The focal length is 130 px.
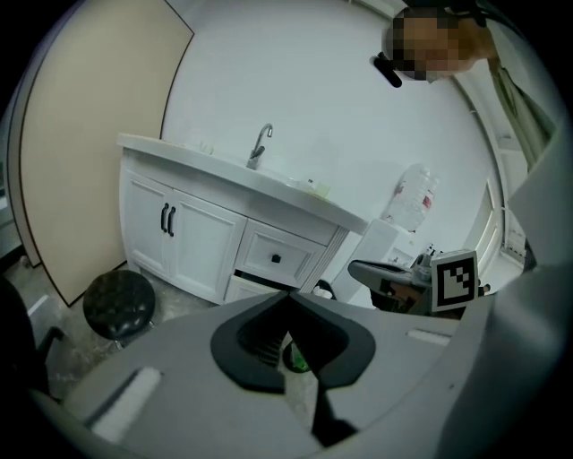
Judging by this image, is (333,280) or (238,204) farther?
(333,280)

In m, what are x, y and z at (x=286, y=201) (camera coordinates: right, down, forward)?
(-0.001, -0.073, 0.355)

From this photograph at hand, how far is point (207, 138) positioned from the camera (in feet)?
2.256

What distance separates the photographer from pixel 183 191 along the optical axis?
0.373m

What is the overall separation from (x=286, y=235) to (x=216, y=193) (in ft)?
0.850

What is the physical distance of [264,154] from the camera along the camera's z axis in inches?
29.46

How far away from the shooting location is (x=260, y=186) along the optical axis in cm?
33.8

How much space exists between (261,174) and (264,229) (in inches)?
6.96

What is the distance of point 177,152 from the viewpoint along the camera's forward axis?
0.964 ft

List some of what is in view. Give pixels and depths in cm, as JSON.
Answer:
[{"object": "sink cabinet", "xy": [273, 241], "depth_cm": 44.9}, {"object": "tap", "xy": [260, 149], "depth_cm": 63.1}]

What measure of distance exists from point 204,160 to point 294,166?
57.6 centimetres

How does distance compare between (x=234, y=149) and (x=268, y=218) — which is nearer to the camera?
(x=268, y=218)

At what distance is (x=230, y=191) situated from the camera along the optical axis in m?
0.383

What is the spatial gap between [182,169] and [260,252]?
1.249 feet

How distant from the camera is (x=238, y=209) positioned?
0.405 metres

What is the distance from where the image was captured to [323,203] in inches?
14.11

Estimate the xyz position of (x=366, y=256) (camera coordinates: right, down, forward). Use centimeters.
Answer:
(55.4, 19.6, 84.4)

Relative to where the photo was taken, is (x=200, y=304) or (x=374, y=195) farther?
(x=374, y=195)
